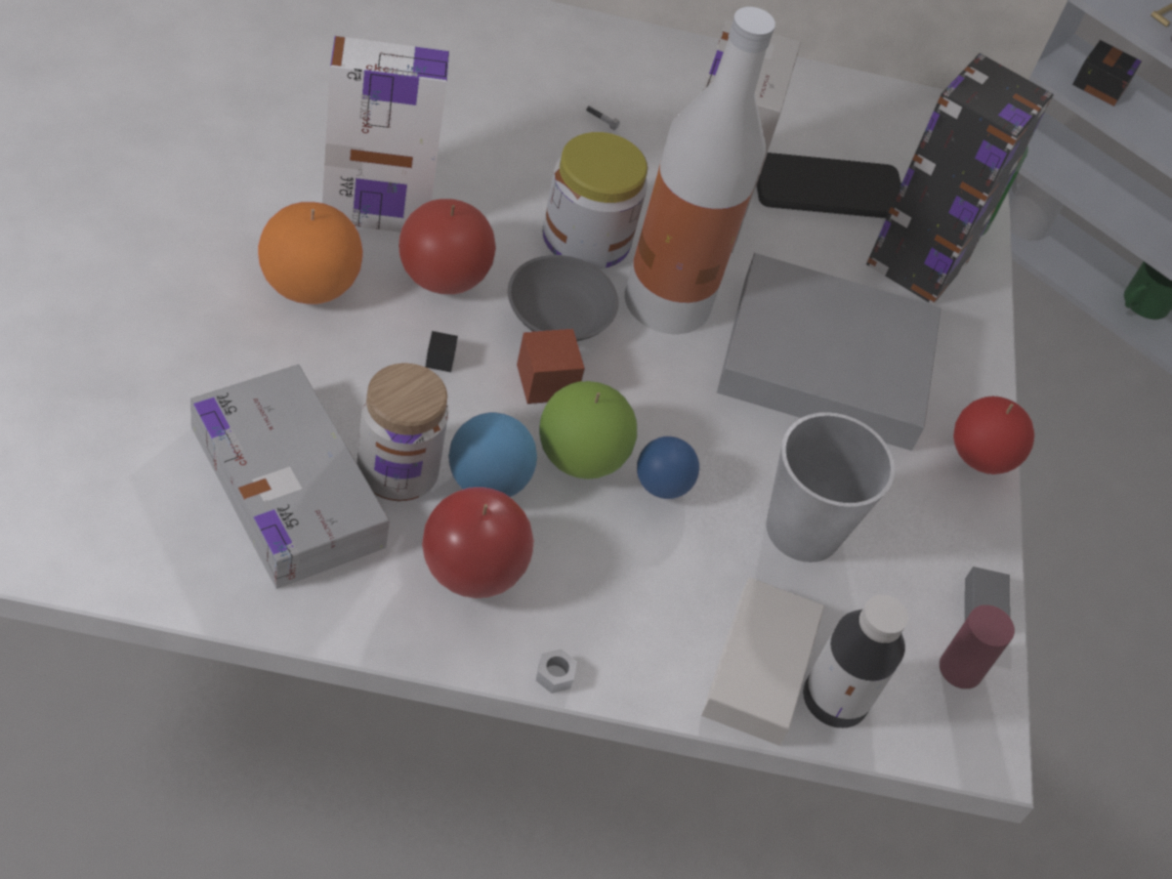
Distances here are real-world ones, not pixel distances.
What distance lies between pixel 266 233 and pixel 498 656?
39.1cm

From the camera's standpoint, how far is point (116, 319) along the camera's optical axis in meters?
1.294

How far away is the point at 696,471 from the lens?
4.118 feet

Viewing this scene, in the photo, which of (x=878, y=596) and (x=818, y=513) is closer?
(x=878, y=596)

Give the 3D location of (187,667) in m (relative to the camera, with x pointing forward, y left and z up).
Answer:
(2.063, 0.502, -0.287)

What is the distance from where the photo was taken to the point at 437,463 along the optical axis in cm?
121.8

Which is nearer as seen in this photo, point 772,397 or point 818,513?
point 818,513

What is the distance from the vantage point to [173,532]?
118.6 centimetres

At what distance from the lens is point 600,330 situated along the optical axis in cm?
134.0

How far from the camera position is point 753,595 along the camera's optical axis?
1.205 meters

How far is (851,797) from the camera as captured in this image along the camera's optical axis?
2111 mm

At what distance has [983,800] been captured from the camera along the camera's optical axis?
1.171m

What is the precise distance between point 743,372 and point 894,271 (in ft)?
0.719

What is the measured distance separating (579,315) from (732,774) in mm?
923

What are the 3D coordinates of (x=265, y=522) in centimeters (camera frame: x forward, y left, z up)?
(116.0, 22.7, -5.8)

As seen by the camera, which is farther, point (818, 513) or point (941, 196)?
point (941, 196)

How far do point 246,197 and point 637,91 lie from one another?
1.307 feet
